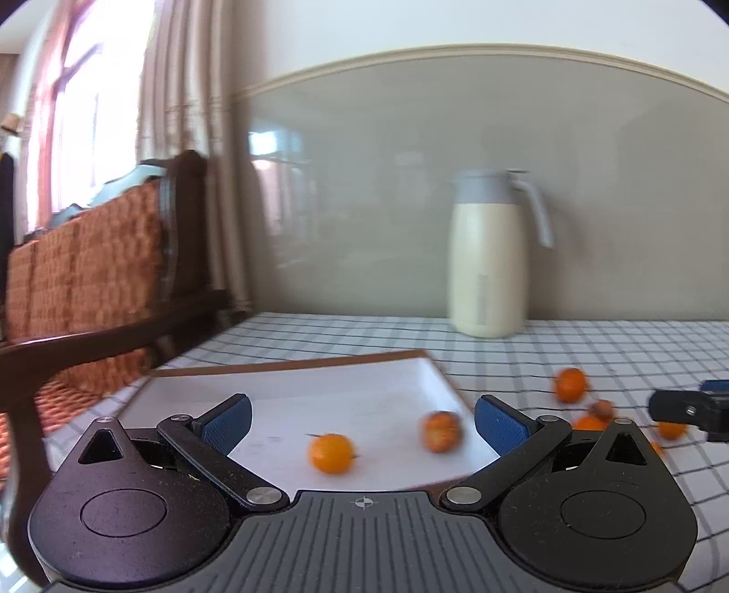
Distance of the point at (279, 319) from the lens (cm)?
70.6
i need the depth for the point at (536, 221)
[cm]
57.5
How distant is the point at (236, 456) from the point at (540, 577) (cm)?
29.3
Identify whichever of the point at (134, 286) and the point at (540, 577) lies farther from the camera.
point at (134, 286)
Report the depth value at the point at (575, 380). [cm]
31.1
